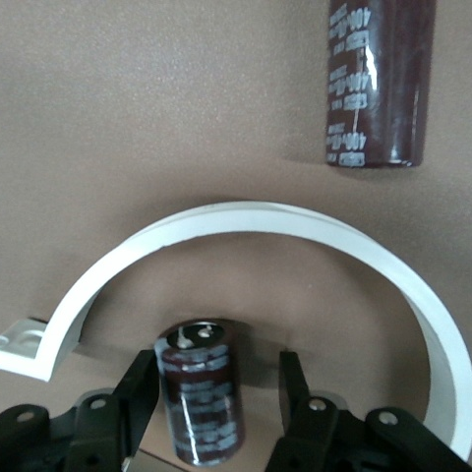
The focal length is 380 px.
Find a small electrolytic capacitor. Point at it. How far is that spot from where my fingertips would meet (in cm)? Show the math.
Where the fingertips would meet: at (217, 384), depth ≈ 16.4 cm
Small electrolytic capacitor: at (201, 391), depth ≈ 13.1 cm
Ahead = object depth - fingertip depth = 13.1 - 16.4 = -3.3 cm
Right of the fingertips ≈ -0.3 cm
Down from the fingertips ≈ -1.0 cm
Distance = sqrt(ahead^2 + right^2 + down^2) = sqrt((-3.3)^2 + (-0.3)^2 + (-1.0)^2) = 3.5 cm
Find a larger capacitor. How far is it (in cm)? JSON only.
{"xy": [376, 85], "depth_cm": 10.7}
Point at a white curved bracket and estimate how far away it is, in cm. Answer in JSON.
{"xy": [258, 215], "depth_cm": 12.0}
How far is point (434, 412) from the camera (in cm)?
15.0
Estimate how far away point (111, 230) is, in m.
0.149
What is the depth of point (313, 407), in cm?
11.4
